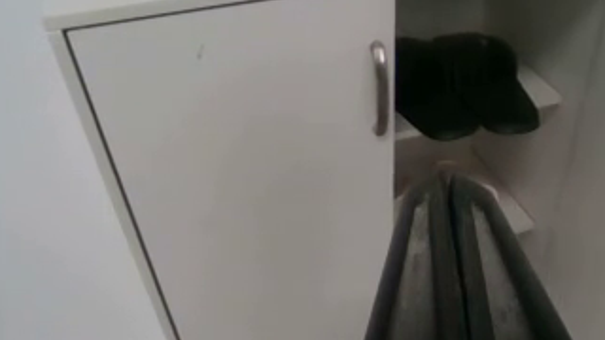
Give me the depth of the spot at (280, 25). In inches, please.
Somewhere near 20.2 in.
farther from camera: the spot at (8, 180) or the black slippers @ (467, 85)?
The spot at (8, 180) is the more distant one.
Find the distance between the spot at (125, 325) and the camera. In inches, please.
It's 42.2 in away.
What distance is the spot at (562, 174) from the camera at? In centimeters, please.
That's 79.1 cm.
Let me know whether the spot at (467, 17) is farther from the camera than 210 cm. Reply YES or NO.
NO
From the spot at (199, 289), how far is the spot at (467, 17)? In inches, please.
Estimated: 22.1 in.
